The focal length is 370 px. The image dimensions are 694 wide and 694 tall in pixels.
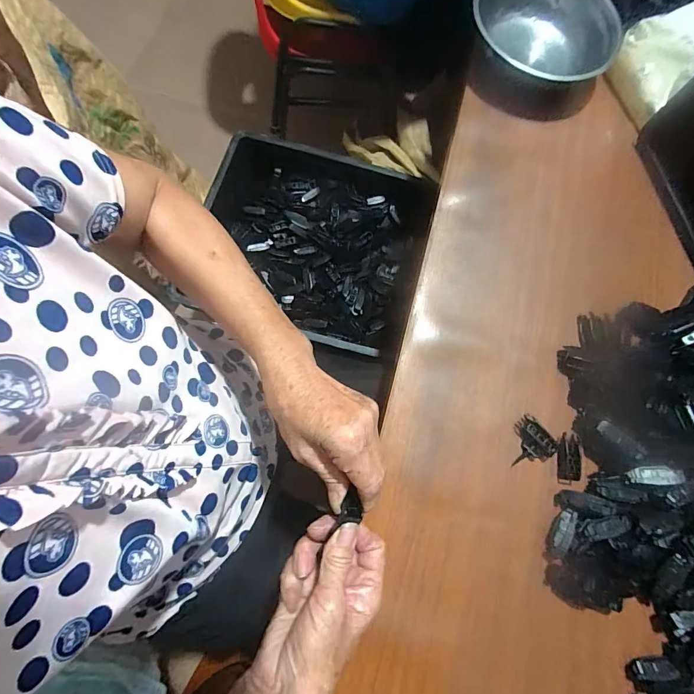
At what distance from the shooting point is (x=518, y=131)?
50.6 cm

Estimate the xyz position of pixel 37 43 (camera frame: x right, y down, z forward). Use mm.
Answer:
(-371, -368, 457)

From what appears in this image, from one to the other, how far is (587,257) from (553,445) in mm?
253

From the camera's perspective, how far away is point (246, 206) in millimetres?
884

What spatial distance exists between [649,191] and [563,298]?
0.752 feet

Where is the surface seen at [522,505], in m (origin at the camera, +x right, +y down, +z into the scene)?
(0.189, 0.169, 0.389)

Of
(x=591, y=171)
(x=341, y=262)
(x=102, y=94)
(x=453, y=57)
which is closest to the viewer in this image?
(x=591, y=171)

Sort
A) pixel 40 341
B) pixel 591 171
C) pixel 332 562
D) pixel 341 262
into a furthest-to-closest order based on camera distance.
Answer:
pixel 341 262
pixel 591 171
pixel 332 562
pixel 40 341

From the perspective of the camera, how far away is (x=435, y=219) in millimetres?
457

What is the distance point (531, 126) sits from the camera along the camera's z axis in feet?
1.66

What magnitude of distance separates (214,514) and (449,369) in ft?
0.92

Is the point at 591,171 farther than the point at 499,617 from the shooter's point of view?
Yes

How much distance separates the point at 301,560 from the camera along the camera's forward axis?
0.966ft

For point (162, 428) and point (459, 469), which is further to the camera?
point (459, 469)

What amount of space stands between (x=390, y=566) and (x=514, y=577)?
0.13 metres

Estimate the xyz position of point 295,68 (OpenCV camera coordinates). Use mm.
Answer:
(-123, -694, 901)

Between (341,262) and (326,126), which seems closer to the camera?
(341,262)

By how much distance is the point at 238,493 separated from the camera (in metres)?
0.39

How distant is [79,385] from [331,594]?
0.690 feet

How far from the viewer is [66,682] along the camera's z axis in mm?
545

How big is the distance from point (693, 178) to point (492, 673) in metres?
0.65

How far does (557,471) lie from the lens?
0.40 m

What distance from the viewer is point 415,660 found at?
0.36 meters
